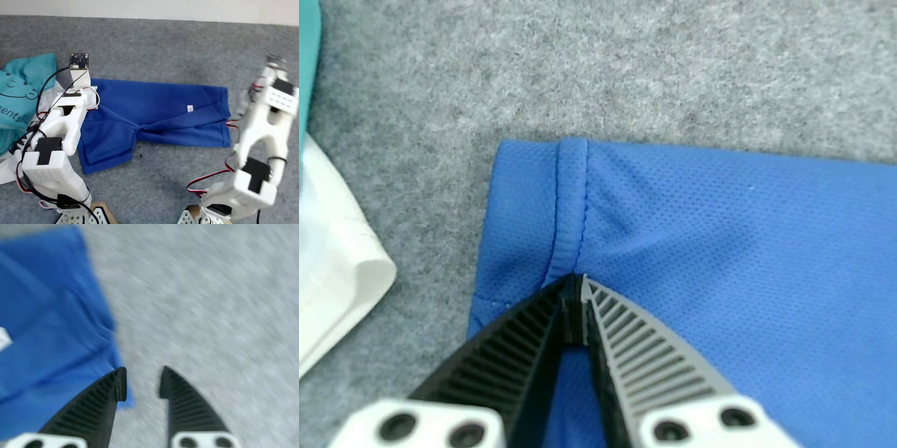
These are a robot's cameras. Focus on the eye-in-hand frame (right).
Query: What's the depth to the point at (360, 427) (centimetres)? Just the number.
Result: 7
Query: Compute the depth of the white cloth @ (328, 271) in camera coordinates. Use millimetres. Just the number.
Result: 110
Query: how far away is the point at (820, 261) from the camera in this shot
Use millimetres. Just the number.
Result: 125
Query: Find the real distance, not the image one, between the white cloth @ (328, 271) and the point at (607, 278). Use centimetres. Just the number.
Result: 7
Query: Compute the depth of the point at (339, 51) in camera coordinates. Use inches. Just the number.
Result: 5
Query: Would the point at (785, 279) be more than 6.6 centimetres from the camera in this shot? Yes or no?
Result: yes
